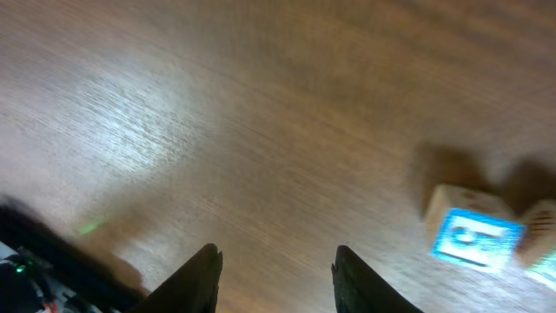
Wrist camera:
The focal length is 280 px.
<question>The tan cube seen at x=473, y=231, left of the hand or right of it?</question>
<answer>right</answer>
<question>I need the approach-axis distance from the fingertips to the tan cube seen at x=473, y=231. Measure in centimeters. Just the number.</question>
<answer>3.6</answer>
